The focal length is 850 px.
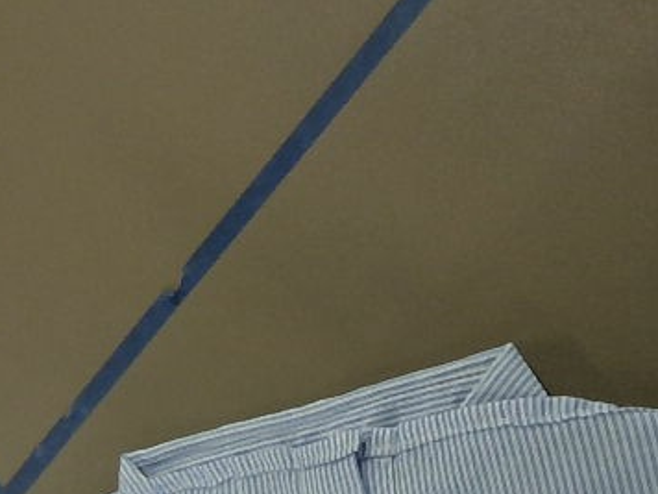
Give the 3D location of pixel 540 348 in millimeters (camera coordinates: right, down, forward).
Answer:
(68, 33, 272)

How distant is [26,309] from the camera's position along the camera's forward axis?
1.237ft

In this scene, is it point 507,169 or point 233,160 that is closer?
point 507,169

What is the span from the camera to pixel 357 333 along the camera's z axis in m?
0.301

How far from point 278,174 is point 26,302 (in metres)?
0.135

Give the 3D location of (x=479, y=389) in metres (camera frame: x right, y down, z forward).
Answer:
(0.049, 0.046, 0.273)

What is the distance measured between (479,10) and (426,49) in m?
0.022

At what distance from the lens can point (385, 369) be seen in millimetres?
294

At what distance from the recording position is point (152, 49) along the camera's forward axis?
14.29 inches

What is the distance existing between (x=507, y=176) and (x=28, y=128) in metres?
0.222

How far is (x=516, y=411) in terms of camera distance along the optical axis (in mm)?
265

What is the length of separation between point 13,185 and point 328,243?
0.163 m

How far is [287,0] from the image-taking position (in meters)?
0.334

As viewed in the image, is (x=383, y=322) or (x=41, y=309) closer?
(x=383, y=322)

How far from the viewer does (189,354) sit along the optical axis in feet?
1.092

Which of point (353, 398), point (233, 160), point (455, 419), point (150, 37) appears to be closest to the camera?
point (455, 419)

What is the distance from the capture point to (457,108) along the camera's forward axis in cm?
29.6

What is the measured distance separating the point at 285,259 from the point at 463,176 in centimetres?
7.3

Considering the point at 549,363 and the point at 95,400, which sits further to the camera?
the point at 95,400

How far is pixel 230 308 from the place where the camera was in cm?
32.6

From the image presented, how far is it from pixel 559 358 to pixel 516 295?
2.5 cm

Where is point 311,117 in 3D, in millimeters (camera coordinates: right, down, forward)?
(-6, -47, 320)

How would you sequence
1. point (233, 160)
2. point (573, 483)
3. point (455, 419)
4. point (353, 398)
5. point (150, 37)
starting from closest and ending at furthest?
point (573, 483), point (455, 419), point (353, 398), point (233, 160), point (150, 37)
